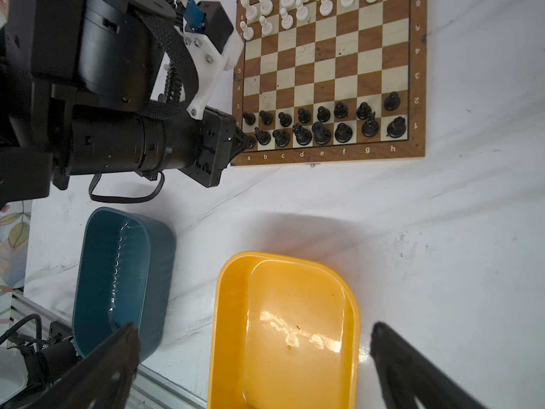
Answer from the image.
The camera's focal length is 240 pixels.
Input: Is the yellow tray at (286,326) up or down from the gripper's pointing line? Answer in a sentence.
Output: In the gripper frame, the vertical direction toward the yellow tray at (286,326) is down.
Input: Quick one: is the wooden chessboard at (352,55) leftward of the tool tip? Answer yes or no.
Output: no
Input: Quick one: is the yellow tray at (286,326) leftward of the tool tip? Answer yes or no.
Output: no
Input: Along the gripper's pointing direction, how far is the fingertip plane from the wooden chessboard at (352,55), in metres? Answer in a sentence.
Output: Looking down the gripper's axis, the fingertips are behind the wooden chessboard at (352,55) by 0.264 metres.
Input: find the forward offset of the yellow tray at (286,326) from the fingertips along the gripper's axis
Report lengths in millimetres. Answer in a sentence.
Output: The forward offset of the yellow tray at (286,326) from the gripper's fingertips along the gripper's axis is 150 millimetres.
